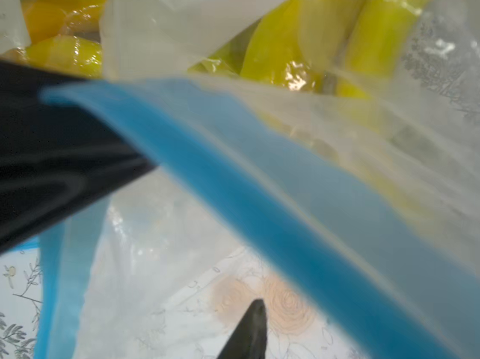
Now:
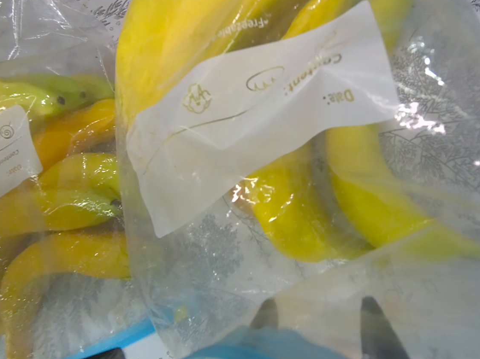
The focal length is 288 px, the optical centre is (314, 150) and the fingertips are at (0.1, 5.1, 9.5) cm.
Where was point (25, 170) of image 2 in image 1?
[10, 39]
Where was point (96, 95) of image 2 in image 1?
out of view
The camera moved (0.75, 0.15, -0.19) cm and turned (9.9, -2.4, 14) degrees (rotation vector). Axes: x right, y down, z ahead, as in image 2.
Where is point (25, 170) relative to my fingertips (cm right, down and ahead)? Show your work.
Match in image 1: (10, 39)
Lens distortion: small
Corrected for the turn = (10, 39) rotated by (-9.9, 2.4, -14) degrees = (32, 165)
Disparity in x = 32 - 25 = 7 px, too small to triangulate
Estimated depth ≈ 20.2 cm
Right of the camera ≈ -20.4 cm
Down from the camera ≈ 1.3 cm
Offset = (right, down, depth) - fingertips = (-20.4, 1.3, 20.2) - (0.1, 5.1, 9.5) = (-20.5, -3.8, 10.7) cm
If I closed now, would that point be between the fingertips? no
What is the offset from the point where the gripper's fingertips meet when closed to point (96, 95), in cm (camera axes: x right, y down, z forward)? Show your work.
Match in image 1: out of view, so can't triangulate
Estimated depth ≈ 24.5 cm
Right of the camera ≈ -18.6 cm
Down from the camera ≈ -4.4 cm
Offset = (right, down, depth) - fingertips = (-18.6, -4.4, 24.5) - (0.1, 5.1, 9.5) = (-18.7, -9.5, 15.0) cm
If I closed now, would that point be between the fingertips? no
